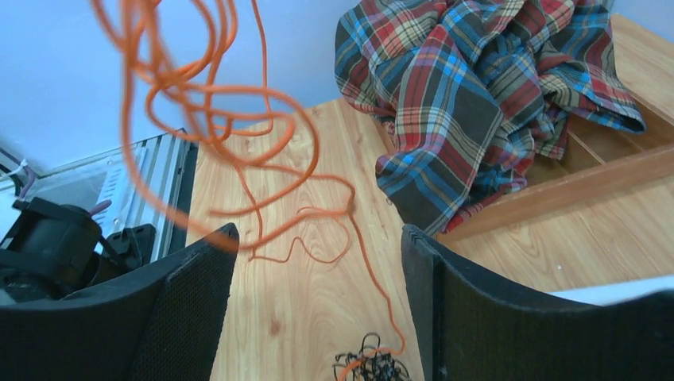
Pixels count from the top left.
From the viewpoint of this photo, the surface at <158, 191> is 522 mm away.
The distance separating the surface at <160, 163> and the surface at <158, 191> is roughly 67 mm.
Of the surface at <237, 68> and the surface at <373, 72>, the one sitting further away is the surface at <237, 68>.
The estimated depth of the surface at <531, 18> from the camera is 313 mm.
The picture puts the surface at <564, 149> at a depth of 357 mm.
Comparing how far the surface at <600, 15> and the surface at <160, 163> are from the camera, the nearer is the surface at <600, 15>.
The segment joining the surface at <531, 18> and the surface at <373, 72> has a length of 154 mm.
